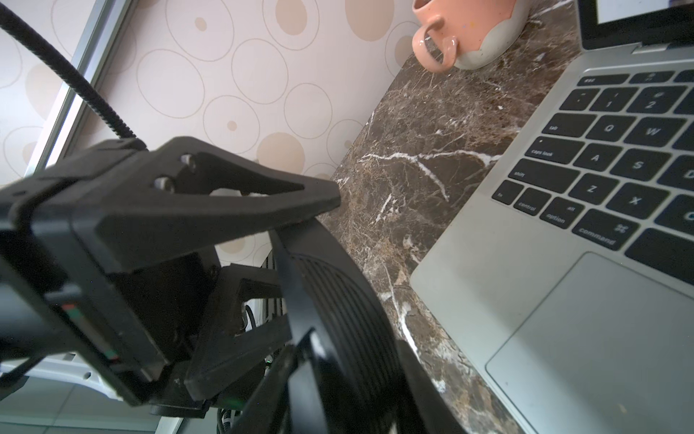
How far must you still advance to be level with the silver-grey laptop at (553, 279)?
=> Roughly 47 millimeters
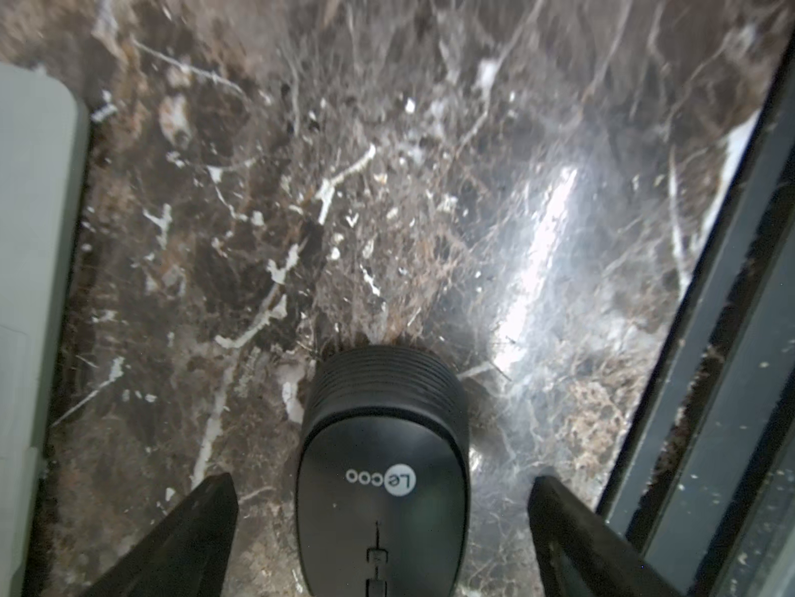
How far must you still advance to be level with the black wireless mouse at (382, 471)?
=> Roughly 7 millimeters
